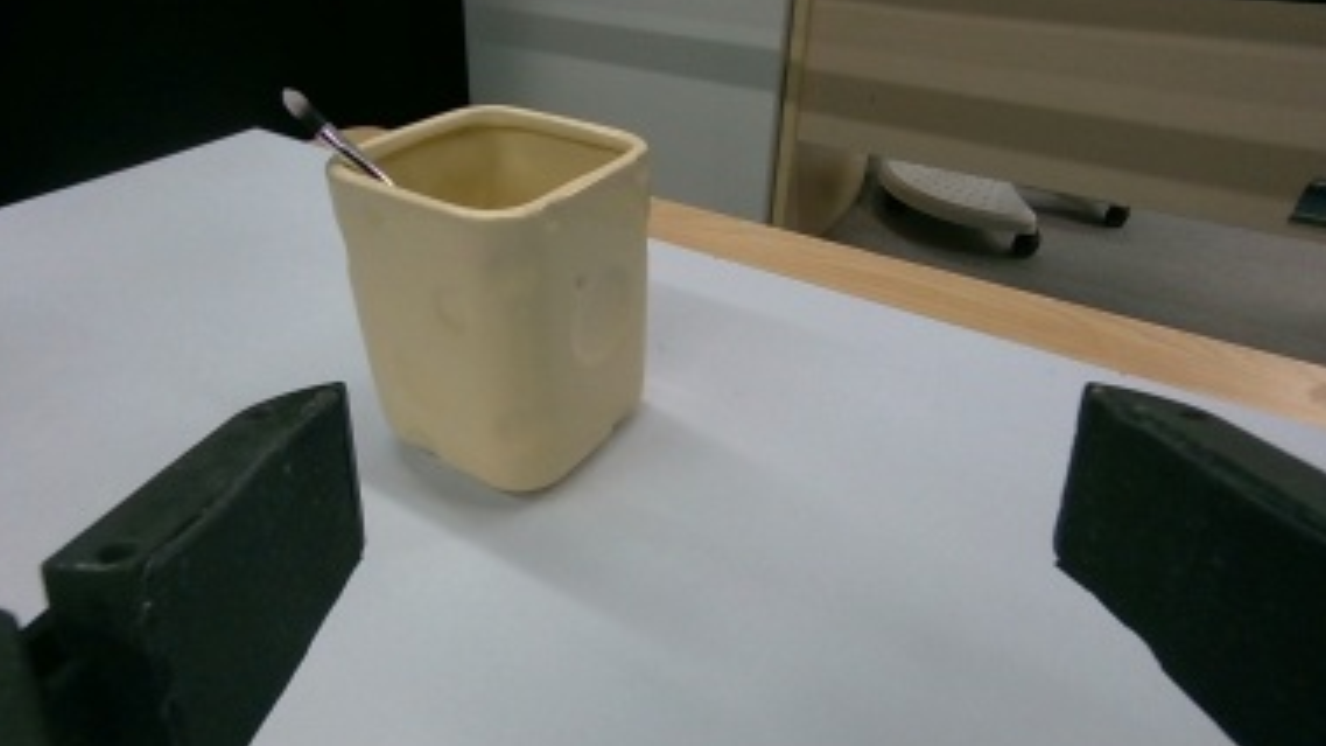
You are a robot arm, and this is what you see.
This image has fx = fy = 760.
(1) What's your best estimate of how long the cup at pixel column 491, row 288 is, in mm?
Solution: Around 137mm
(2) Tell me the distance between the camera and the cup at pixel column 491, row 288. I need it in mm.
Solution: Around 213mm
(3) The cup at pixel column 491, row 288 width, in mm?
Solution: Around 97mm
